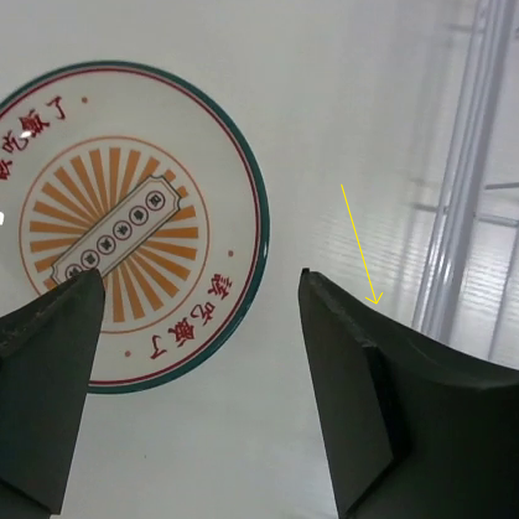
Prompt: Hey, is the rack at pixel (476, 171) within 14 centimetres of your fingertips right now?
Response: no

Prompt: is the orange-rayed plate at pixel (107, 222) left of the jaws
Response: yes

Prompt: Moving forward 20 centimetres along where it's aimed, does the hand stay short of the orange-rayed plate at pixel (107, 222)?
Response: no

